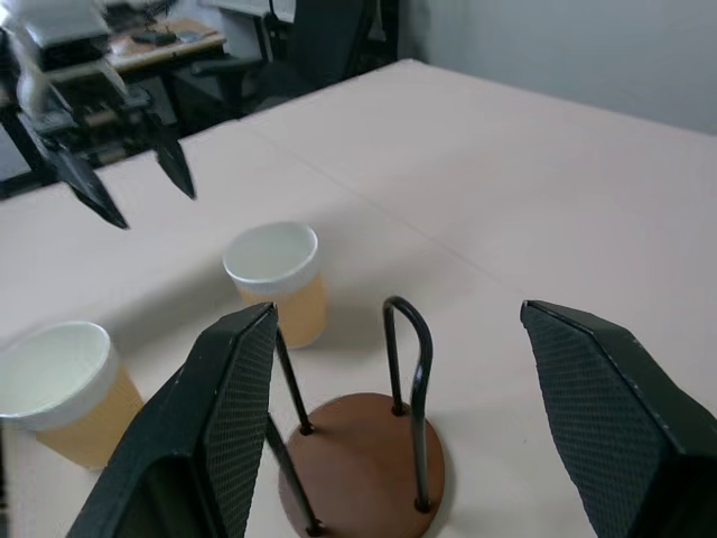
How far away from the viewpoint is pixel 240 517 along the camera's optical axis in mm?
72

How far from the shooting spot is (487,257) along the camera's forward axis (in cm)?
42.5

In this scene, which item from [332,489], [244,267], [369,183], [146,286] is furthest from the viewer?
[369,183]

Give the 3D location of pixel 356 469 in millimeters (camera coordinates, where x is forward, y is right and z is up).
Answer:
(269, 3, -122)

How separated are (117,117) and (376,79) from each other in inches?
26.43

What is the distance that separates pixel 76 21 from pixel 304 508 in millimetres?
297

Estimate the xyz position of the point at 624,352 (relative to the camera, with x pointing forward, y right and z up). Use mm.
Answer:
(72, 45, -14)

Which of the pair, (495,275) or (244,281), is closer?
(244,281)

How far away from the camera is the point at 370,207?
512 mm

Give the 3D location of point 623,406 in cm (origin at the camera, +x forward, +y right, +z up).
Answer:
(6.6, 4.1, -2.1)

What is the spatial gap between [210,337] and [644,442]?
70 mm

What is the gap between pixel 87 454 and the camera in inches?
11.14

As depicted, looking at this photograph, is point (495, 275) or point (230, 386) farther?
point (495, 275)

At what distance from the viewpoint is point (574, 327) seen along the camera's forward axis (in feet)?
0.265

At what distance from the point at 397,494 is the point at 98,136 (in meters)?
0.293

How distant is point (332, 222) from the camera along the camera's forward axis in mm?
498

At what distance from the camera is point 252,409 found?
0.266ft

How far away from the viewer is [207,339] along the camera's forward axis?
0.078 metres

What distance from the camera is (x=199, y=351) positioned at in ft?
0.244

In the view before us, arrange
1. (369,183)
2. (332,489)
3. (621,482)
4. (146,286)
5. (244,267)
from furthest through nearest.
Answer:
(369,183) → (146,286) → (244,267) → (332,489) → (621,482)

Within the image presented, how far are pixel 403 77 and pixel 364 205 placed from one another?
0.459 m

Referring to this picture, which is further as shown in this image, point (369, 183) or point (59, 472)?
point (369, 183)

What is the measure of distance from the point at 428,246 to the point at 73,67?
12.67 inches
